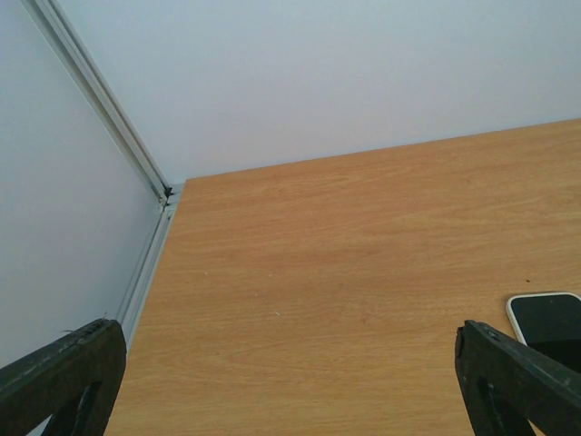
Operator: Are my fingertips within 200 mm of the phone at (x=546, y=320)? Yes or no?
Robot: No.
